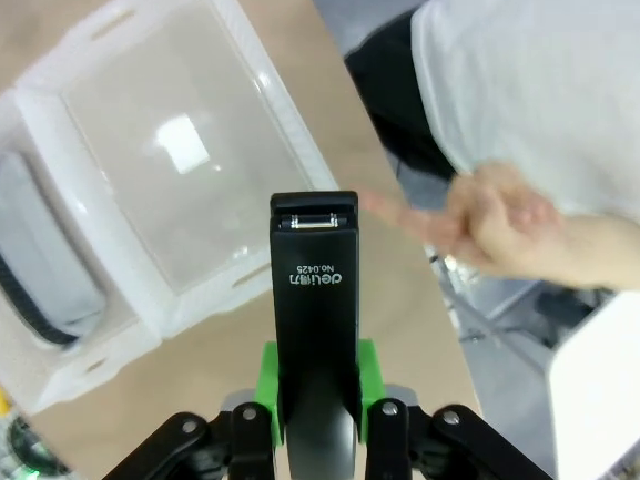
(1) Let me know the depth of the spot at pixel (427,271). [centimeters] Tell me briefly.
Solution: Looks like 47.8 cm.
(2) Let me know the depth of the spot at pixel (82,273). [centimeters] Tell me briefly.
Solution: Looks like 37.6 cm.
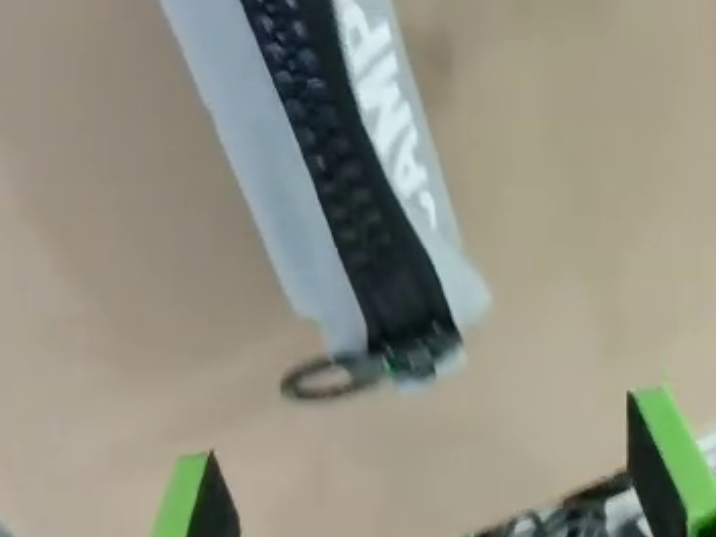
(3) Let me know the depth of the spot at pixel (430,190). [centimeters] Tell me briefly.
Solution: Looks like 29.4 cm.
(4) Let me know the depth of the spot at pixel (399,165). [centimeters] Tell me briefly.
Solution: Looks like 26.8 cm.
